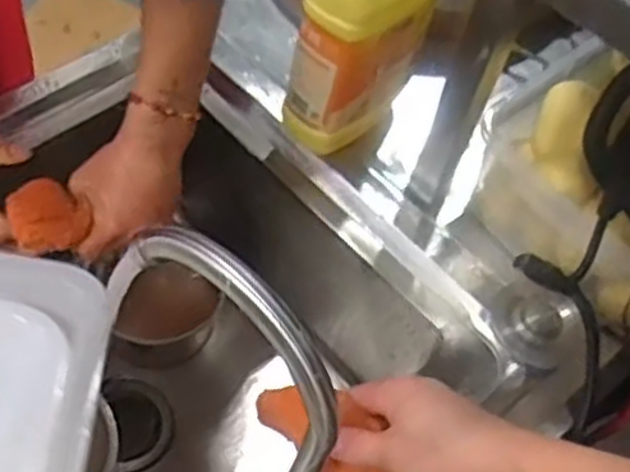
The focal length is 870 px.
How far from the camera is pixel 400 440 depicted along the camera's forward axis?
21.42 inches

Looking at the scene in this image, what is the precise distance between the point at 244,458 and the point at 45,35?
1.490 meters

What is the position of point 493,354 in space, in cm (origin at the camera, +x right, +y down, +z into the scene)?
(16.0, 10.8, 78.9)

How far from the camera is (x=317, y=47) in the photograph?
779 mm

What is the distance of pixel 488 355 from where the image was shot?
79.0 cm

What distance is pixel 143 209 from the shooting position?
744 mm

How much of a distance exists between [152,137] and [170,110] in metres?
0.027

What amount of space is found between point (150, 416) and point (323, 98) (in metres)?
0.405

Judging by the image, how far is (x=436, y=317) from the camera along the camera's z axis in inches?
31.78

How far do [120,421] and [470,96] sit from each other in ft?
1.674

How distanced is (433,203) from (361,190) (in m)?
0.071

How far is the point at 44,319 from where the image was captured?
2.011 ft

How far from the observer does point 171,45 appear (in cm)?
70.9

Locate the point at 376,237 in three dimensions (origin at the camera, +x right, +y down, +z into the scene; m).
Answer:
(0.057, 0.003, 0.838)

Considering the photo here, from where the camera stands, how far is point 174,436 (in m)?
0.945

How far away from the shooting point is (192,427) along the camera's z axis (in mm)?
949

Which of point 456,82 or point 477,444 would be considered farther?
point 456,82

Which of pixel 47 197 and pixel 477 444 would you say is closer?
pixel 477 444

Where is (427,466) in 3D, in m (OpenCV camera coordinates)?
(0.069, 0.143, 0.533)

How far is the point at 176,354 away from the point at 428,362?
30.0 cm
